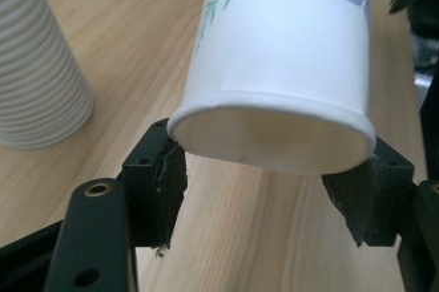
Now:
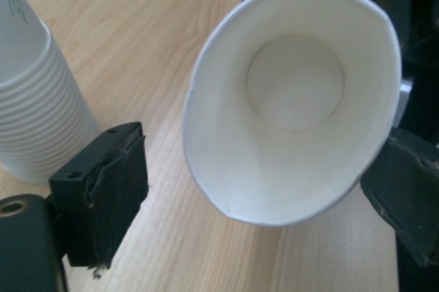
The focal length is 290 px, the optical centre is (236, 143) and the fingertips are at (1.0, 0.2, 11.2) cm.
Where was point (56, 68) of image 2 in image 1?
[32, 3]
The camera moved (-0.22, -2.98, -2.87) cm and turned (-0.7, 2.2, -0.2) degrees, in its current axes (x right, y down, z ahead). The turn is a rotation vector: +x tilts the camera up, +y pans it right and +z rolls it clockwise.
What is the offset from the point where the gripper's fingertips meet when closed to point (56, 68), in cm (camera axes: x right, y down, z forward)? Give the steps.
Match in image 1: (32, 3)
Lens distortion: small
Without the rotation = (32, 3) rotated by (0.7, -2.2, 0.2) degrees = (14, -6)
Shift in y = -6 - 68 = -74 px
Pixels from centre = -6 - 143 = -149 px
Depth = (focal length * move down - pixels from centre * move ahead) / shift = (290 * (-2.98) - (-149) * (-2.87)) / (-74) = (-864.2 - 427.63) / (-74) = -1291.83 / (-74) = 17.5 cm
Right of the camera = (x - centre x) * depth / focal length = (56 - 236) * 17.5 / 290 = -10.9 cm
Down from the camera = (y - centre y) * depth / focal length = (68 - 143) * 17.5 / 290 = -4.5 cm
Offset = (right, down, depth) - fingertips = (-10.9, -4.5, 17.5) - (1.0, 0.2, 11.2) = (-11.9, -4.7, 6.3) cm
Would the fingertips close on that exact spot? no
